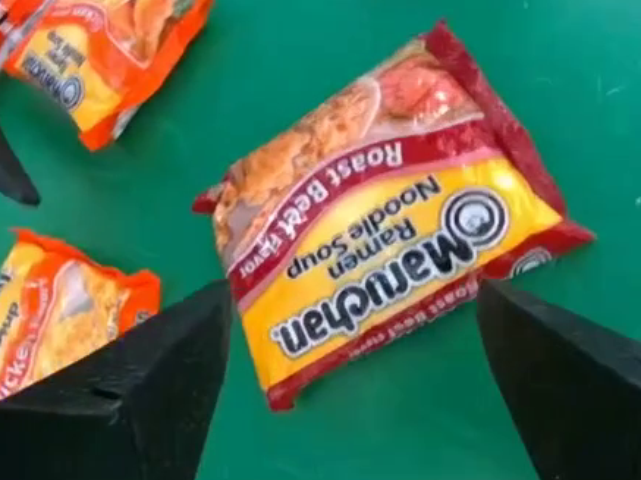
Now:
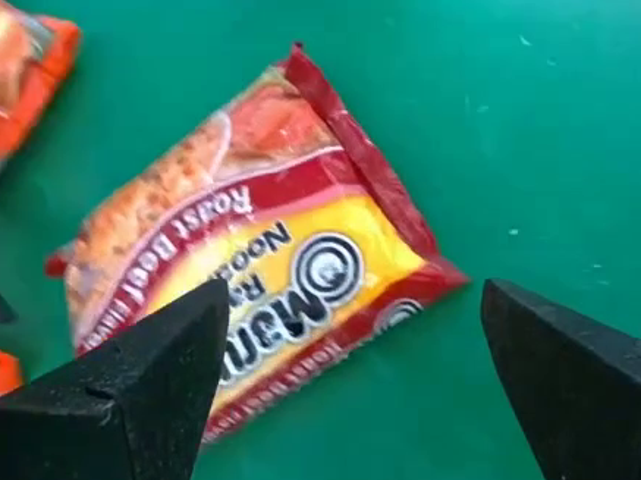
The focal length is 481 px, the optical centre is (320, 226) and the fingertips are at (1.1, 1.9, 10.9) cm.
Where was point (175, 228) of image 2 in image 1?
[328, 175]
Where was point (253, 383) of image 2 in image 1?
[401, 310]
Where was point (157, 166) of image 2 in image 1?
[308, 121]
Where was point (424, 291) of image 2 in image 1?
[557, 244]
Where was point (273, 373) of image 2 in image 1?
[419, 303]
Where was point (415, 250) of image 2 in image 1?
[554, 208]
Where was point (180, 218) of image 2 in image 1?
[334, 167]
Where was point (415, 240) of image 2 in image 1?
[550, 199]
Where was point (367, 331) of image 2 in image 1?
[505, 273]
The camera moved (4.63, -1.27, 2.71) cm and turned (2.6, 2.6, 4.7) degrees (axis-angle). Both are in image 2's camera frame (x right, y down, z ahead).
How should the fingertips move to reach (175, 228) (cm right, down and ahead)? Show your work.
Match in image 1: (328, 175)
Lens distortion: small
Without the rotation = (328, 175) rotated by (-2.6, -2.6, -4.7) degrees = (303, 197)
Disparity in x = 303 - 175 = 128 px
Pixels from centre = 303 - 320 = -17 px
Depth = (focal length * move right - pixels from centre * move ahead) / disparity = (481 * 4.63 - (-17) * 2.71) / 128 = (2227.03 - (-46.07)) / 128 = 2273.1 / 128 = 17.8 cm
Right of the camera = (x - centre x) * depth / focal length = (175 - 320) * 17.8 / 481 = -5.4 cm
Down from the camera = (y - centre y) * depth / focal length = (228 - 226) * 17.8 / 481 = 0.1 cm
Offset = (right, down, depth) - fingertips = (-5.4, 0.1, 17.8) - (1.1, 1.9, 10.9) = (-6.5, -1.8, 6.9) cm
If I closed now, would that point be between the fingertips? no
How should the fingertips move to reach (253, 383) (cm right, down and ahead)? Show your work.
Match in image 1: (401, 310)
Lens distortion: small
Without the rotation = (401, 310) rotated by (-2.6, -2.6, -4.7) degrees = (387, 326)
Disparity in x = 387 - 253 = 134 px
Pixels from centre = 387 - 320 = 67 px
Depth = (focal length * move right - pixels from centre * move ahead) / disparity = (481 * 4.63 - 67 * 2.71) / 134 = (2227.03 - 181.57) / 134 = 2045.46 / 134 = 15.3 cm
Right of the camera = (x - centre x) * depth / focal length = (253 - 320) * 15.3 / 481 = -2.1 cm
Down from the camera = (y - centre y) * depth / focal length = (383 - 226) * 15.3 / 481 = 5.0 cm
Offset = (right, down, depth) - fingertips = (-2.1, 5.0, 15.3) - (1.1, 1.9, 10.9) = (-3.2, 3.1, 4.4) cm
If I closed now, would that point be between the fingertips? no
